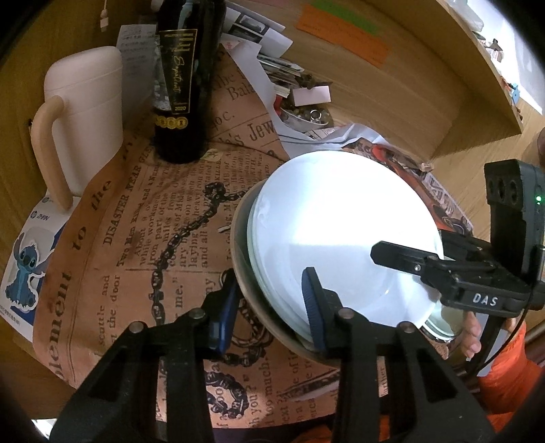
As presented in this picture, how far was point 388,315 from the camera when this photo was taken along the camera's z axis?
0.13 metres

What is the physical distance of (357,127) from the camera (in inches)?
16.82

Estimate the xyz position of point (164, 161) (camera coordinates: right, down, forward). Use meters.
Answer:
(-0.138, -0.074, 0.235)

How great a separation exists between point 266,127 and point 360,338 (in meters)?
0.27

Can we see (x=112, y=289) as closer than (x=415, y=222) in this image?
Yes

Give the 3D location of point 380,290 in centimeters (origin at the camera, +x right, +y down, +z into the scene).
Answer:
(8.9, 5.8, 14.8)

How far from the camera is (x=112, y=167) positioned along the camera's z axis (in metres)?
0.16

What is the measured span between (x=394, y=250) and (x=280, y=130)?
10.42 inches

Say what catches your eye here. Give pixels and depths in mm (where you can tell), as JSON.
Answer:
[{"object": "brown outer bowl", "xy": [236, 235], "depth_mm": 111}, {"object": "orange sleeve", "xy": [504, 368]}, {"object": "white bowl", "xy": [341, 222], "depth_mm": 166}, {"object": "newspaper-print cloth", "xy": [136, 239], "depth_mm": 155}]

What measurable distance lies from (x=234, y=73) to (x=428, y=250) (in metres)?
0.28

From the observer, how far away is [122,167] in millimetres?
177

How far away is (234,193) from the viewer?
217mm

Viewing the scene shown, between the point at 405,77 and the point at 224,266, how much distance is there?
54.6 cm

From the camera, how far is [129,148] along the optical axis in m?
0.19

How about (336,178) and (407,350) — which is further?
(336,178)

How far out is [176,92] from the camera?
16.7 centimetres

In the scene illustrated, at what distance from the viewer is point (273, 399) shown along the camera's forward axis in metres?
0.10

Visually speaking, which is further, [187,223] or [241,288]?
[187,223]
